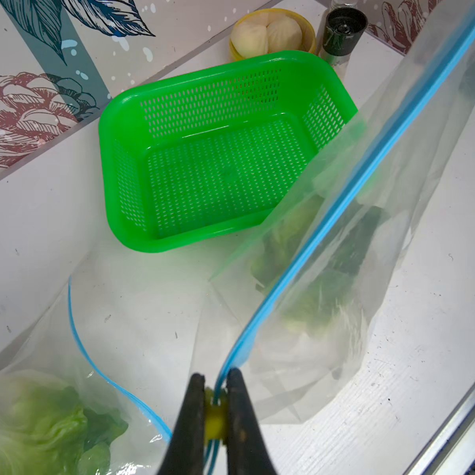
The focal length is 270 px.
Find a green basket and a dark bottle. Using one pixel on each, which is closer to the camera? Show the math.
Green basket: at (223, 164), depth ≈ 47.9 cm
Dark bottle: at (344, 29), depth ≈ 42.0 cm
Comparison: 42.0 < 47.9
Answer: dark bottle
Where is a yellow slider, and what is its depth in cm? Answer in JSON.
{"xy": [214, 416], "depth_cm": 8.0}
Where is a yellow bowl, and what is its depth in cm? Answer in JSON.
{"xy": [268, 34], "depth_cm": 51.1}
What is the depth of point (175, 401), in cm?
35.3
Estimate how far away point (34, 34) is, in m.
0.440
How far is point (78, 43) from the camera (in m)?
0.488
